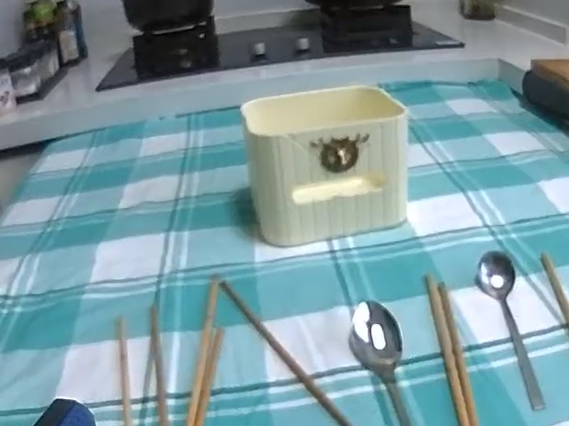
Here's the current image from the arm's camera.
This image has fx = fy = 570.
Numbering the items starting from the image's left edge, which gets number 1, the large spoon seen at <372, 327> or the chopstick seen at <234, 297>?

the chopstick

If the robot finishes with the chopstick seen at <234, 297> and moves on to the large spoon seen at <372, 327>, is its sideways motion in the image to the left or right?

right

